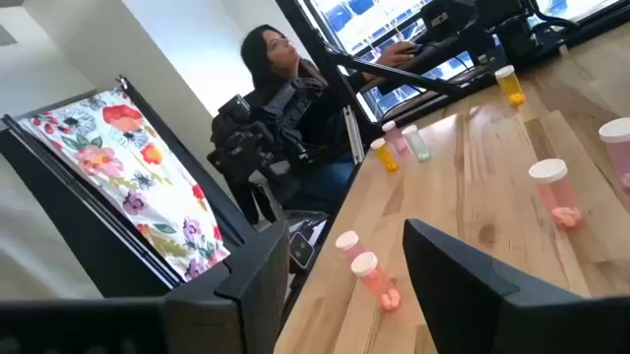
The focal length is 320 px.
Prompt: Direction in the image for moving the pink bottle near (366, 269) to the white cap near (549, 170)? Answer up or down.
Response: up

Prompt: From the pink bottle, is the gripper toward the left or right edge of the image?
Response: left

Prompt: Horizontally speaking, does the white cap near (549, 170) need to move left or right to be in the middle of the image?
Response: left

